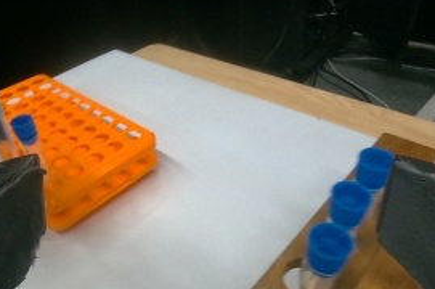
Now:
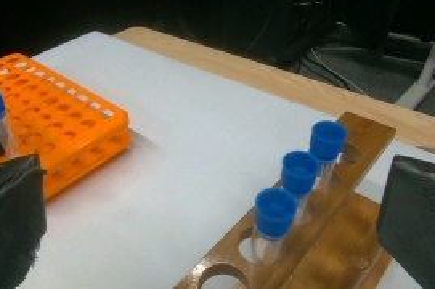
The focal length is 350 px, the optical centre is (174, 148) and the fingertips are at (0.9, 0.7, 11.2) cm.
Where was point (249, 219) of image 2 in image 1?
[294, 251]
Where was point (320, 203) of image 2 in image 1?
[367, 233]
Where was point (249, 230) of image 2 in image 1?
[294, 262]
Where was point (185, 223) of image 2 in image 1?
[217, 249]
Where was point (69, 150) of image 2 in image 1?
[98, 172]
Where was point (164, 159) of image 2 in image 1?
[192, 181]
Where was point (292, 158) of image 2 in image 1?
[341, 188]
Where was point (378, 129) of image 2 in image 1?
[420, 151]
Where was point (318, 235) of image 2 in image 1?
[367, 267]
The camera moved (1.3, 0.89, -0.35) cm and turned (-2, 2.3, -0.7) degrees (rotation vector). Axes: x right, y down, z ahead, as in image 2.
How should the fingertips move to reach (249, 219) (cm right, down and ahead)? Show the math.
In image 1: (294, 251)
Lens distortion: small
Corrected for the turn = (294, 251) rotated by (2, -2.3, 0.7) degrees = (276, 238)
Shift in x = 276 - 249 = 27 px
Pixels from centre = 276 - 174 = 102 px
Depth = (focal length * move right - pixels from centre * move ahead) / shift = (350 * 1.3 - 102 * (-0.35)) / 27 = (455 - (-35.7)) / 27 = 490.7 / 27 = 18.2 cm
Right of the camera = (x - centre x) * depth / focal length = (249 - 174) * 18.2 / 350 = 3.9 cm
Down from the camera = (y - centre y) * depth / focal length = (219 - 148) * 18.2 / 350 = 3.7 cm
Offset = (right, down, depth) - fingertips = (3.9, 3.7, 18.2) - (0.9, 0.7, 11.2) = (3.0, 3.0, 7.0) cm
Between the fingers? no
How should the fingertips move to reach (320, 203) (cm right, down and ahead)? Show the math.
In image 1: (367, 233)
Lens distortion: small
Corrected for the turn = (367, 233) rotated by (2, -2.3, 0.7) degrees = (347, 221)
Shift in x = 347 - 320 = 27 px
Pixels from centre = 347 - 174 = 173 px
Depth = (focal length * move right - pixels from centre * move ahead) / shift = (350 * 1.3 - 173 * (-0.35)) / 27 = (455 - (-60.55)) / 27 = 515.55 / 27 = 19.1 cm
Right of the camera = (x - centre x) * depth / focal length = (320 - 174) * 19.1 / 350 = 8.0 cm
Down from the camera = (y - centre y) * depth / focal length = (203 - 148) * 19.1 / 350 = 3.0 cm
Offset = (right, down, depth) - fingertips = (8.0, 3.0, 19.1) - (0.9, 0.7, 11.2) = (7.1, 2.3, 7.9) cm
Between the fingers? no
